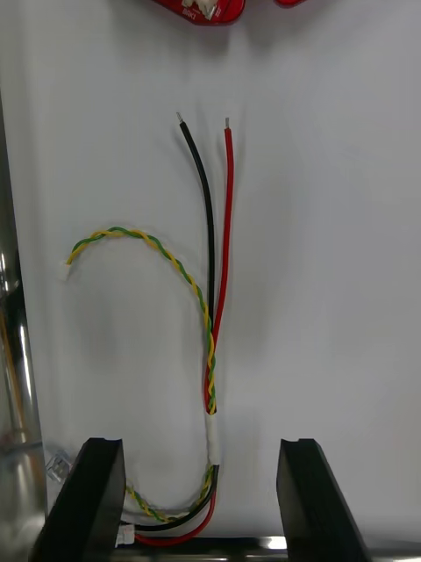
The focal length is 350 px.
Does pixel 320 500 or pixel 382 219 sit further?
pixel 382 219

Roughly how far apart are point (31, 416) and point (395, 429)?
0.471ft

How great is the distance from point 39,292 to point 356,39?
12.9cm

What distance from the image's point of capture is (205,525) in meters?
0.14

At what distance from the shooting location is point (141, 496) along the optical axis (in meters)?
0.14

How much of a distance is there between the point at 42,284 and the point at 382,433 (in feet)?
0.47

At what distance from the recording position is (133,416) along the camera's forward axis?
0.13 m

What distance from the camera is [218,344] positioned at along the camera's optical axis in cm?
12.6

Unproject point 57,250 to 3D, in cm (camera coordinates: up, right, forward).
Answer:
(1.0, -4.9, 11.7)

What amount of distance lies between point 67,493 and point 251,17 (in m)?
0.14

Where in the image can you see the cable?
(211, 352)

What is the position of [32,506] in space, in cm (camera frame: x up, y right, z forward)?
(-9.3, -7.0, 14.2)

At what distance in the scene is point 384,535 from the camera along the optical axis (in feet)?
0.50

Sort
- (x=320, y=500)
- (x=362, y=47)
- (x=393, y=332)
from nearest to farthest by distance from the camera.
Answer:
(x=320, y=500)
(x=362, y=47)
(x=393, y=332)

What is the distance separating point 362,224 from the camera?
11.5 cm

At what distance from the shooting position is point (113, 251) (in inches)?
4.61

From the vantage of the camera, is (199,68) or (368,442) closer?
(199,68)

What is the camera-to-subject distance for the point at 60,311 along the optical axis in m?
0.12
